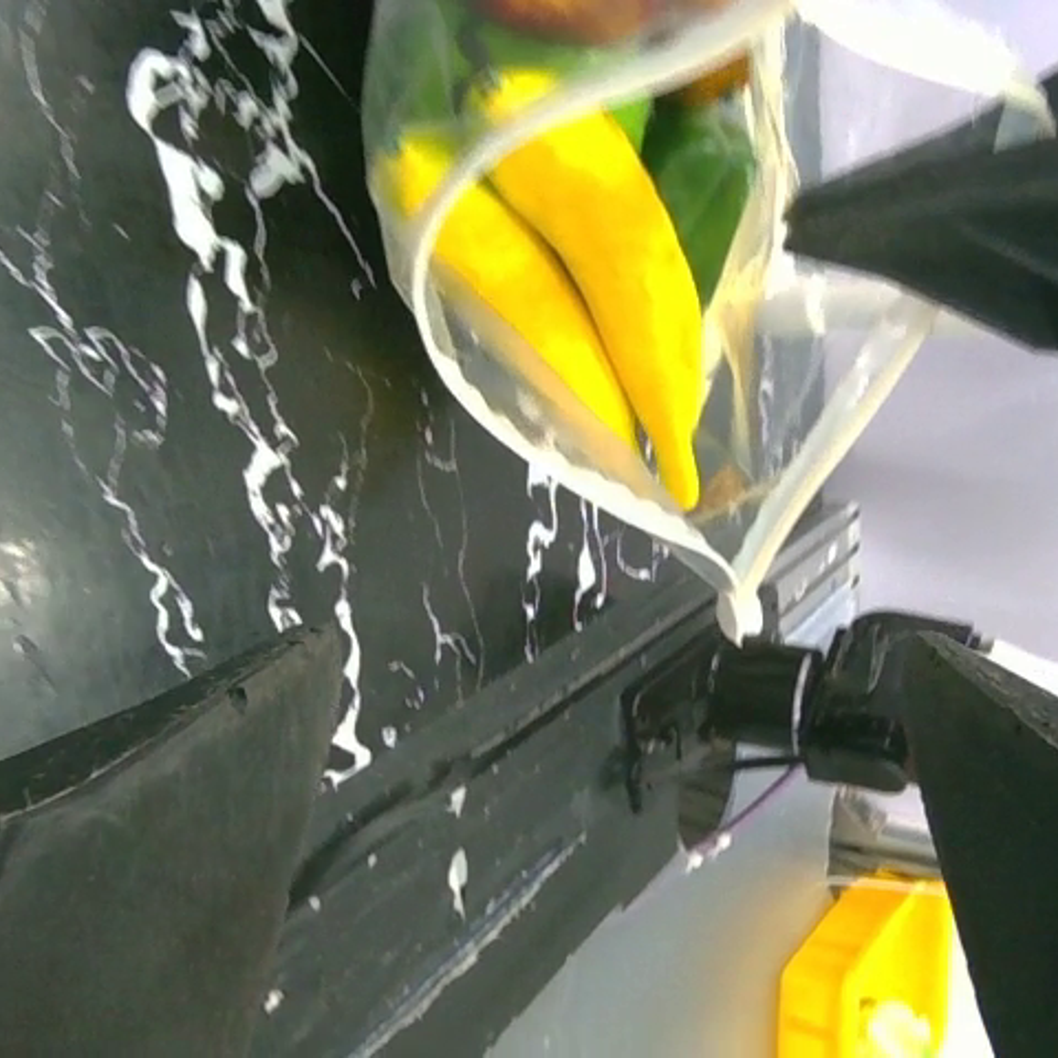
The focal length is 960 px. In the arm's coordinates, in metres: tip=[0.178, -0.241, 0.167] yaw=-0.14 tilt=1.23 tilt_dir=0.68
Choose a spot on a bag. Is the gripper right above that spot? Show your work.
Bag: pixel (494, 133)
Spot straight below the gripper: (33, 577)
Offset right in the image ≈ 0.034 m
Offset up in the image ≈ 0.093 m
Image right, in the arm's axes = (cos(yaw), sin(yaw)) = (cos(-0.14), sin(-0.14)) = (0.990, -0.140)
Image up, in the arm's axes = (-sin(yaw), cos(yaw)) = (0.140, 0.990)
Move = offset right · image right + offset up · image up = 0.034 · (0.990, -0.140) + 0.093 · (0.140, 0.990) = (0.047, 0.087) m
Goal = tip + move = (0.178, -0.241) + (0.047, 0.087) = (0.225, -0.154) m
Length of the move = √(0.047² + 0.087²) = 0.099 m
Lined up (within 0.02 m)? 0.099 ≥ 0.02, so no
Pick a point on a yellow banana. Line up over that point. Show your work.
Yellow banana: pixel (574, 181)
Spot straight below the gripper: (33, 577)
Offset right in the image ≈ 0.103 m
Offset up in the image ≈ 0.101 m
Image right, in the arm's axes = (cos(yaw), sin(yaw)) = (cos(-0.14), sin(-0.14)) = (0.990, -0.140)
Image up, in the arm's axes = (-sin(yaw), cos(yaw)) = (0.140, 0.990)
Move = offset right · image right + offset up · image up = 0.103 · (0.990, -0.140) + 0.101 · (0.140, 0.990) = (0.116, 0.086) m
Goal = tip + move = (0.178, -0.241) + (0.116, 0.086) = (0.294, -0.155) m
Length of the move = √(0.116² + 0.086²) = 0.144 m
Lined up before the move (within 0.02 m)? 0.144 ≥ 0.02, so no
